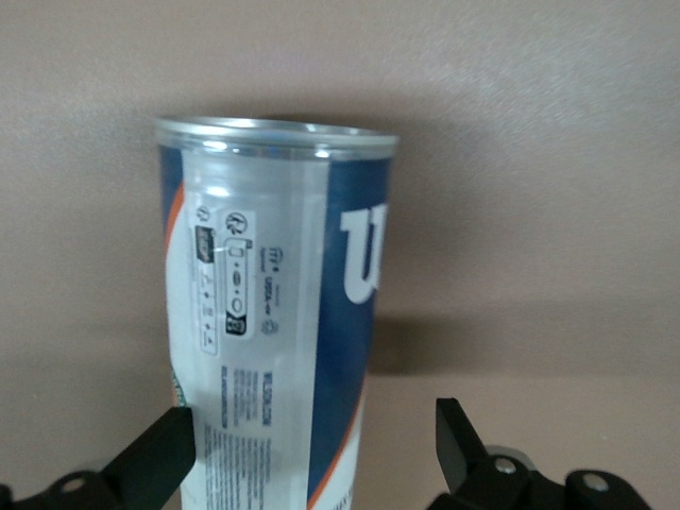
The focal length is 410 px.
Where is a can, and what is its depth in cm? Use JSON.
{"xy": [274, 204], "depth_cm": 11.3}
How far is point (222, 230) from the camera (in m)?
0.116
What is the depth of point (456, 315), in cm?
17.2
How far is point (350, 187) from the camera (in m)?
0.121
